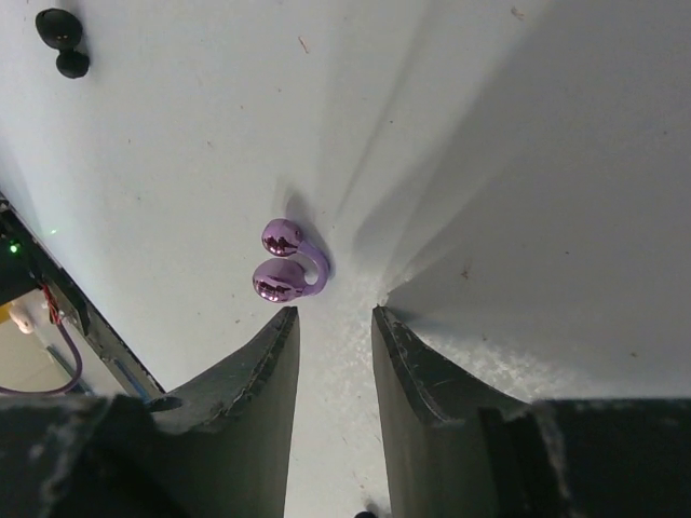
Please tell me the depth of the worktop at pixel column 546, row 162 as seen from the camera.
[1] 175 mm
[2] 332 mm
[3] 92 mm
[3]
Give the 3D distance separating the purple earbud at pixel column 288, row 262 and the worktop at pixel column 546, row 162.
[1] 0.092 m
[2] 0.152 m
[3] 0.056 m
[1]
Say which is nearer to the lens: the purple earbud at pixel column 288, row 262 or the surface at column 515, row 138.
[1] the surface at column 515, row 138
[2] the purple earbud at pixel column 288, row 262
[1]
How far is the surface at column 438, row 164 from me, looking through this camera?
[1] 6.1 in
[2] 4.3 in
[2]
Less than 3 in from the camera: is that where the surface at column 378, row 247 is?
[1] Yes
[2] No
[2]
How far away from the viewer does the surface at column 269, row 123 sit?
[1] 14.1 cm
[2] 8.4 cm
[1]
